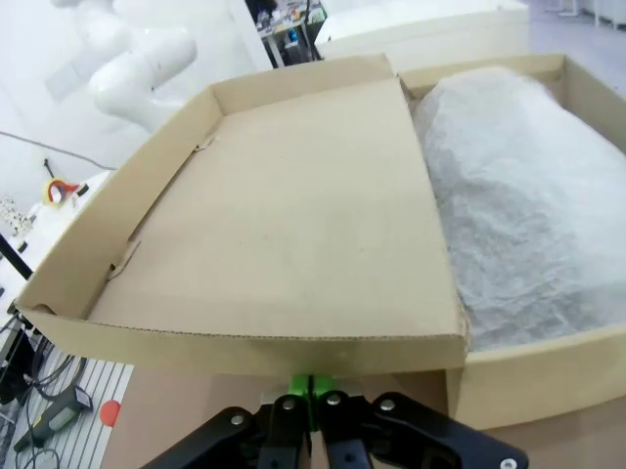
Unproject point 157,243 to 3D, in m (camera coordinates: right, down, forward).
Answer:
(-0.096, 0.000, 0.207)

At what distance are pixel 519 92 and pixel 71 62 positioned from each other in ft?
7.34

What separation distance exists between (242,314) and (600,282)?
0.676ft

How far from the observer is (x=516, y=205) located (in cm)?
22.2

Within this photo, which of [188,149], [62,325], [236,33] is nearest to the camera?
[62,325]

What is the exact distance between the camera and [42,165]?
1894mm

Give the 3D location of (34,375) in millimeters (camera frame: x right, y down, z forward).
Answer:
(-652, 311, 610)

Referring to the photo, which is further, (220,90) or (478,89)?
(220,90)

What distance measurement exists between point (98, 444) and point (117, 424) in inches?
9.33

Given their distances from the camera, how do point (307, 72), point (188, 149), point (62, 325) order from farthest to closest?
point (307, 72)
point (188, 149)
point (62, 325)

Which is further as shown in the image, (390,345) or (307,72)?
(307,72)

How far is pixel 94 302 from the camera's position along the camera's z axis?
178mm

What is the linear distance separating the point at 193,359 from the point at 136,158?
0.17 meters

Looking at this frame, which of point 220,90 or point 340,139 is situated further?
point 220,90

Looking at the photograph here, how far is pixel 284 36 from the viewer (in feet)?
8.66

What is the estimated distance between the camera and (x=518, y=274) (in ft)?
0.65

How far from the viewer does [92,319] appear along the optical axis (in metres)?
0.17

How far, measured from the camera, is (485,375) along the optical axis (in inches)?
5.16

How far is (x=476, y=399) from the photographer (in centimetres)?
15.2

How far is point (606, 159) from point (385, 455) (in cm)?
27.6

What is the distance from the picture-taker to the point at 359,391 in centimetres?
10.4

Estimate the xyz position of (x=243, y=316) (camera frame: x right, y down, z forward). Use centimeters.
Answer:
(-3.0, 3.2, 15.1)

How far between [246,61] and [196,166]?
1.70m
